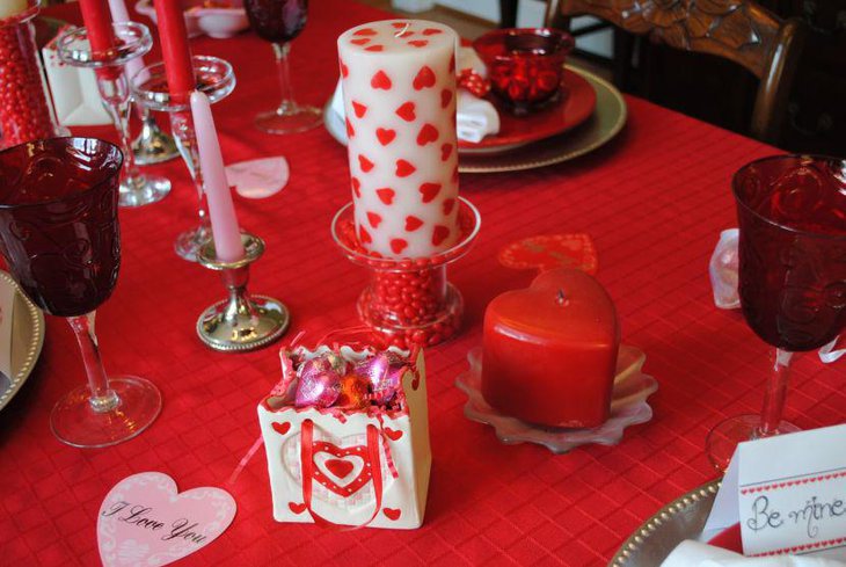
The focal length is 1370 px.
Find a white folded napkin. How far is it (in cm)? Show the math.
Position in the image: (467, 104)
Opposite edges: (332, 96), (495, 108)
Apparent span = √((495 − 332)² + (108 − 96)²) = 163 px
Physical span ≈ 15.7 cm
Depth = focal length × physical span ÷ apparent span = 1370 × 15.7 ÷ 163 = 132.0 cm
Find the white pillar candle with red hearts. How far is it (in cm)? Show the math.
Position in the image: (401, 136)
Opposite edges: (394, 20), (410, 256)
Apparent span = √((410 − 394)² + (256 − 20)²) = 237 px
Physical span ≈ 17.8 cm
Depth = focal length × physical span ÷ apparent span = 1370 × 17.8 ÷ 237 = 102.9 cm
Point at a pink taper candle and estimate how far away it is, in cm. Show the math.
Position in the image: (216, 182)
Opposite edges: (196, 91), (232, 261)
Apparent span = √((232 − 196)² + (261 − 91)²) = 174 px
Physical span ≈ 13.3 cm
Depth = focal length × physical span ÷ apparent span = 1370 × 13.3 ÷ 174 = 104.7 cm
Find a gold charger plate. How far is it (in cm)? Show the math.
Position in the image: (539, 148)
Opposite edges: (333, 137), (625, 123)
Apparent span = √((625 − 333)² + (137 − 123)²) = 292 px
Physical span ≈ 28.9 cm
Depth = focal length × physical span ÷ apparent span = 1370 × 28.9 ÷ 292 = 135.6 cm
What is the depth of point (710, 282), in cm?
115.3
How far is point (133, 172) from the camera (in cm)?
135.7
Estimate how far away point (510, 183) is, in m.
1.326
